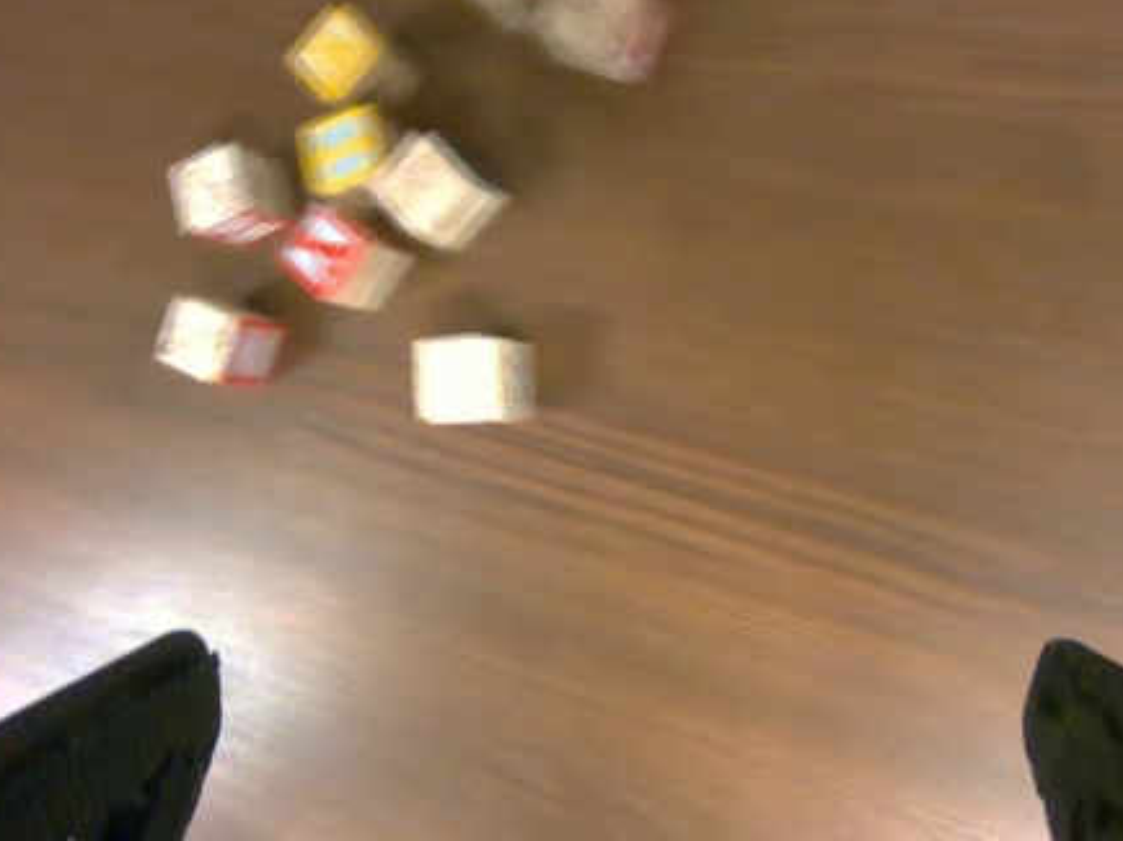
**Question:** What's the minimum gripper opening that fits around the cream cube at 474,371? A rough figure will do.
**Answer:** roughly 45 millimetres

